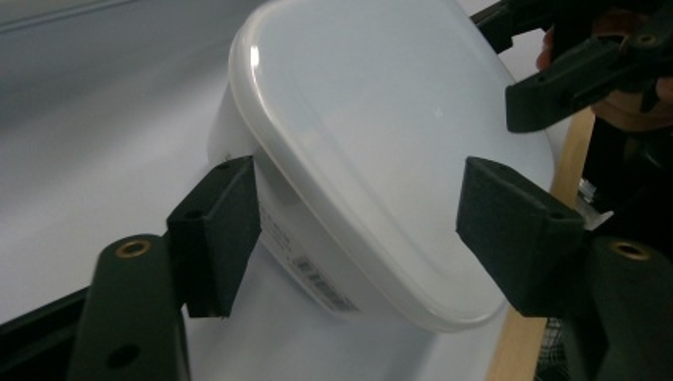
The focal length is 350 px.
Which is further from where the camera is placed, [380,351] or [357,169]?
[380,351]

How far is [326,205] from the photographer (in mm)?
99

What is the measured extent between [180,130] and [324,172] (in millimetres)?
86

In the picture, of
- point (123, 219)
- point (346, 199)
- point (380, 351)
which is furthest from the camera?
point (380, 351)

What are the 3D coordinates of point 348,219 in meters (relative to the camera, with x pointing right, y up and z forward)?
(0.003, -0.008, 0.099)

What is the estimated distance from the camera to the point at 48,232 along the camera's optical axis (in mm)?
116

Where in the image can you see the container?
(381, 135)

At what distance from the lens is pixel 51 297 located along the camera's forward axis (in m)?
0.109

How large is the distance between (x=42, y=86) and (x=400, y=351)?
0.604 feet

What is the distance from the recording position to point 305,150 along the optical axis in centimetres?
10.0

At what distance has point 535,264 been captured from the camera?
0.067m

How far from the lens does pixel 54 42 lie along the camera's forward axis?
145 mm

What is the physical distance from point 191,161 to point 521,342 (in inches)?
7.64

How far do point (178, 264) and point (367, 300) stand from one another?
0.068 meters

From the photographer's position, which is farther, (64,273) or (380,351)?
(380,351)

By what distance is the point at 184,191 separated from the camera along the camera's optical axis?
14.2 centimetres

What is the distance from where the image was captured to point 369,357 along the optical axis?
144mm

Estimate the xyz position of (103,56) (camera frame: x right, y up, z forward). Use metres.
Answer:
(-0.103, 0.060, 0.152)
